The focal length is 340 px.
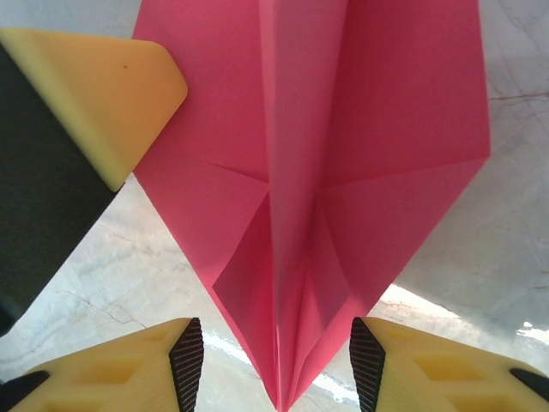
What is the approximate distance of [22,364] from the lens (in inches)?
11.61

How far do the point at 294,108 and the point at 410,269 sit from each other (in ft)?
0.203

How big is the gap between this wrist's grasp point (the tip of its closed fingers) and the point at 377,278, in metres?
0.032

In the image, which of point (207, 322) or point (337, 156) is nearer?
point (337, 156)

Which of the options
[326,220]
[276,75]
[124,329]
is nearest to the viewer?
[276,75]

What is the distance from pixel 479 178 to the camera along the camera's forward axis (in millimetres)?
88

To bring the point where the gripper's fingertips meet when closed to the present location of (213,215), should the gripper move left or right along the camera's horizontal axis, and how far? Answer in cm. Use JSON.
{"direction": "left", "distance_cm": 2.0}

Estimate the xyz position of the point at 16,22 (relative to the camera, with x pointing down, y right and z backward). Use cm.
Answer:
(-9.4, -12.9, -17.1)

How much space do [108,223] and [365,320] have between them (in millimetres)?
144

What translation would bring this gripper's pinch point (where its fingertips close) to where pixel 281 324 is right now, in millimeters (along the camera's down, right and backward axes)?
(0, 2, -8)

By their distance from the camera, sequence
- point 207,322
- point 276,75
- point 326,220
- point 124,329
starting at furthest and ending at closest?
point 124,329
point 207,322
point 326,220
point 276,75

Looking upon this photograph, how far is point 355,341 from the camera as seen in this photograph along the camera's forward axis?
3.43 inches

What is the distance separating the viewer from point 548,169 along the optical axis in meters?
0.081

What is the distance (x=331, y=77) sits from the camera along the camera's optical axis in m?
0.082

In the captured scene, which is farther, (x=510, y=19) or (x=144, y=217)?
(x=144, y=217)

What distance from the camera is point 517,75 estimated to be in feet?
0.260

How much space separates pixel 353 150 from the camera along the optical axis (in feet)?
0.290

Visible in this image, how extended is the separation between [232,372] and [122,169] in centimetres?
12.0

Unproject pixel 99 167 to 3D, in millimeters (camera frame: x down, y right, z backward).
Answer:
(-9, -37, -73)

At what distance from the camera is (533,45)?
0.251 ft

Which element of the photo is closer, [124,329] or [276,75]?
[276,75]

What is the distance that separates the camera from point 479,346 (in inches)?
3.91

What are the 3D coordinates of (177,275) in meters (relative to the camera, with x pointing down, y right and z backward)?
(0.033, -0.044, -0.160)

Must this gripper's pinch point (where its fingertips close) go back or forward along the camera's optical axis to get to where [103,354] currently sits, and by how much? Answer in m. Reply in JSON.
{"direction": "back", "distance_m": 0.023}

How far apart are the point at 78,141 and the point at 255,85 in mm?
49

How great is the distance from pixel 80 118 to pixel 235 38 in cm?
5.1

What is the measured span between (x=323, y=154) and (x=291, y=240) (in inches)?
0.97
